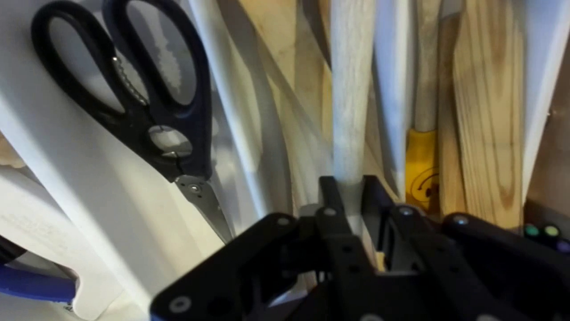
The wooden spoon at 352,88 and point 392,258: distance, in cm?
7.2 cm

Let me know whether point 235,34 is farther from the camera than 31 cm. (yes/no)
No

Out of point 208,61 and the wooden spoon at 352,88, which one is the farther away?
Point 208,61

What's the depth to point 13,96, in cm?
15.6 cm

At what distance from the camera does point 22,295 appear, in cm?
22.6 cm

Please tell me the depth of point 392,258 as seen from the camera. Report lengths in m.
0.125 m

